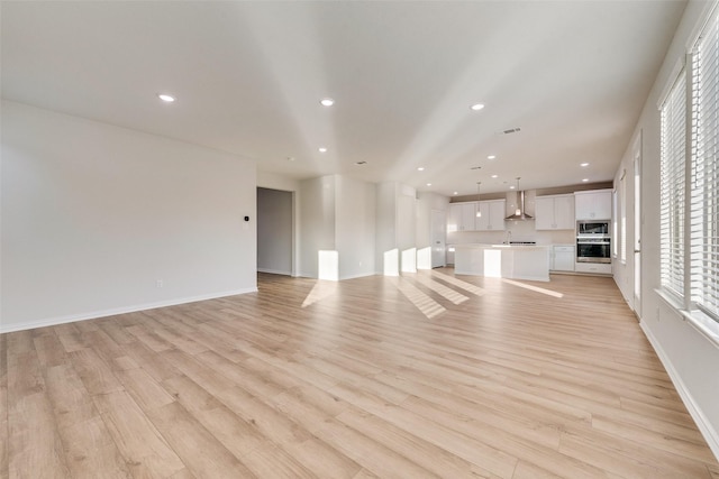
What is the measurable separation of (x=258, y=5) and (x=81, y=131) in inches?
141

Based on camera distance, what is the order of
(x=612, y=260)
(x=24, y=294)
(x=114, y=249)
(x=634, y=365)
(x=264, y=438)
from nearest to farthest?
(x=264, y=438), (x=634, y=365), (x=24, y=294), (x=114, y=249), (x=612, y=260)

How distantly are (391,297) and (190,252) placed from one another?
3576 mm

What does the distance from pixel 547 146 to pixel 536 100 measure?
2.13 m

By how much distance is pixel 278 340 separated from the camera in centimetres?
312

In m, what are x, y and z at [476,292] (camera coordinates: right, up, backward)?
(2.33, -1.05, -5.82)

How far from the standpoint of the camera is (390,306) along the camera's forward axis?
15.1ft

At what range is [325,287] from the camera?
639 cm

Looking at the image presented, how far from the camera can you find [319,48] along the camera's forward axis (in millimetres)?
2479

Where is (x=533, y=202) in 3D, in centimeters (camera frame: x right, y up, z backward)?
(570, 122, -963)

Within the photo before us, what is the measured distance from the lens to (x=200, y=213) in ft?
16.8

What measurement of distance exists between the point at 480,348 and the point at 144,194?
505cm

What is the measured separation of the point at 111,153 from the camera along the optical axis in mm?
4176

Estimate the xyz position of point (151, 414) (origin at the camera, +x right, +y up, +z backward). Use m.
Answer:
(-1.30, -1.09, -1.82)

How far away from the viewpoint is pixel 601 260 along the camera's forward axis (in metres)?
8.25

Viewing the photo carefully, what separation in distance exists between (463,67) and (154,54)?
9.09 ft

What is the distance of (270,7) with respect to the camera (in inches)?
80.5

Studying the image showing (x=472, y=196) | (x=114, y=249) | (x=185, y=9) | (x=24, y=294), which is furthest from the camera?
(x=472, y=196)

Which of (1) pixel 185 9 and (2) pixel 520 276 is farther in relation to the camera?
(2) pixel 520 276

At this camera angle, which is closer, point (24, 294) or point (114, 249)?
point (24, 294)

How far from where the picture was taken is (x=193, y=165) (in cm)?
501

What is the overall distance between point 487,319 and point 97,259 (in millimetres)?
5364

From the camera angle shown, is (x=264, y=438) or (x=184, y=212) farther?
(x=184, y=212)
